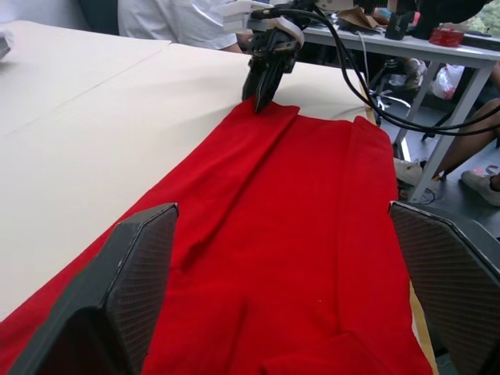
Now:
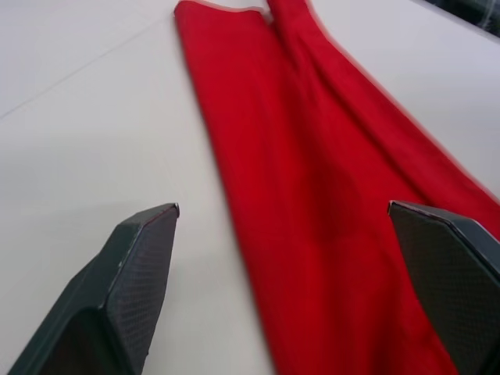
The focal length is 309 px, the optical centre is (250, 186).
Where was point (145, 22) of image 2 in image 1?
[56, 115]
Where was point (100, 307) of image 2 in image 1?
on the gripper
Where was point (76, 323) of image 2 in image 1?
on the gripper
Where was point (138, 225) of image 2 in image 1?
on the gripper
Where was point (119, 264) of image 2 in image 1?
on the gripper
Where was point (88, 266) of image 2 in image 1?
on the gripper
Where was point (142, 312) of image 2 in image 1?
on the gripper
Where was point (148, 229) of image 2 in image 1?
on the gripper
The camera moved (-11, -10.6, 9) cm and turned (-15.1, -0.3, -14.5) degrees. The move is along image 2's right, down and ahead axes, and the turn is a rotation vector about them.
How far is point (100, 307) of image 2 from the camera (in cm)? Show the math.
Match in image 1: it moves with the camera, so can't triangulate
Depth ≈ 5.4 cm
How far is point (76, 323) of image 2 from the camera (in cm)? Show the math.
Match in image 1: it moves with the camera, so can't triangulate
Depth ≈ 5.4 cm
